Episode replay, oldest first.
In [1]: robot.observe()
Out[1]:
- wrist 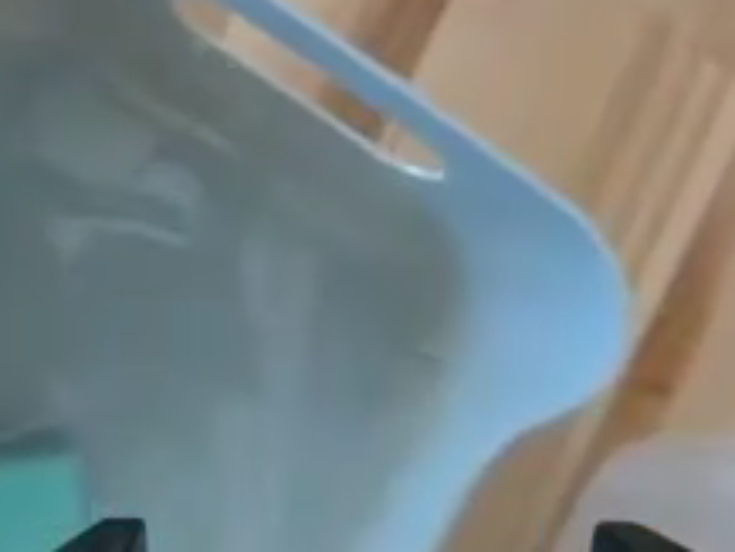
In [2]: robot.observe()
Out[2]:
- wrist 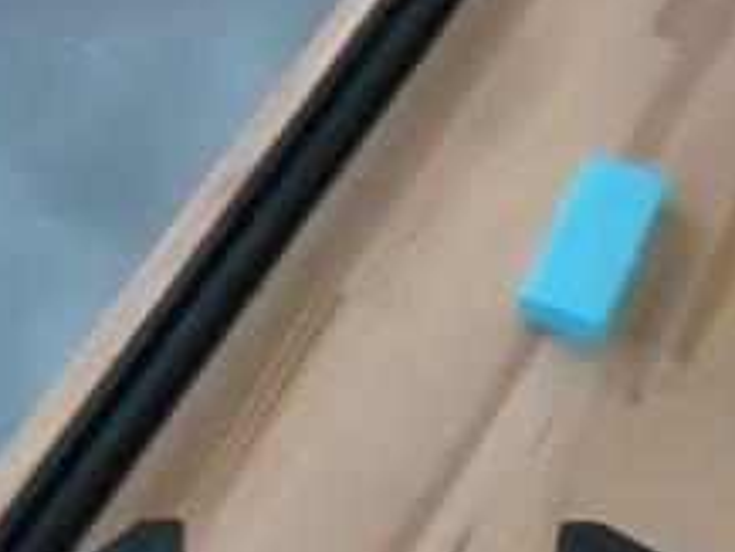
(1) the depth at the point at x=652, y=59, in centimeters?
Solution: 41 centimetres
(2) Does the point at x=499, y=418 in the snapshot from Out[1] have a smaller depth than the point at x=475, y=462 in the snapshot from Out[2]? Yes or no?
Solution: Yes
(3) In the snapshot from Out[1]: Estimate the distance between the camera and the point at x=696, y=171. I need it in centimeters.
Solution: 29 centimetres
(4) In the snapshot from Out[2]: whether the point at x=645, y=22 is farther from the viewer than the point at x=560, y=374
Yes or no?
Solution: Yes
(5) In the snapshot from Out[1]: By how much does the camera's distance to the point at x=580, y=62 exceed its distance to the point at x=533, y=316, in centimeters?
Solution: 6 centimetres
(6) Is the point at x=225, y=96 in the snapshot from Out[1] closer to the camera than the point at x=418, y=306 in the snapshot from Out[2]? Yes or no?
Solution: Yes
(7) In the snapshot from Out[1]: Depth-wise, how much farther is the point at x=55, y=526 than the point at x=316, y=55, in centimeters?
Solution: 5 centimetres
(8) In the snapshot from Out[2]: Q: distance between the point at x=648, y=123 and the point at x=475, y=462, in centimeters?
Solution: 14 centimetres
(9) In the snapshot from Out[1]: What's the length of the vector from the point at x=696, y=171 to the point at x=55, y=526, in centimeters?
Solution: 18 centimetres
